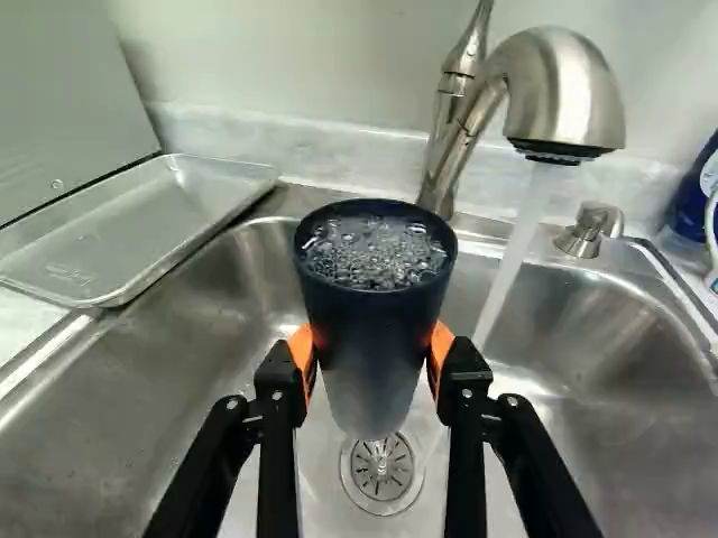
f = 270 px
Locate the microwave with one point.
I can't spot any microwave.
Where in the image do you see a shallow metal tray, and how far from the camera (in cm)?
(136, 230), 35.3 cm
Where in the image do you see the faucet, and how far from the camera (in cm)?
(561, 94), 11.7 cm
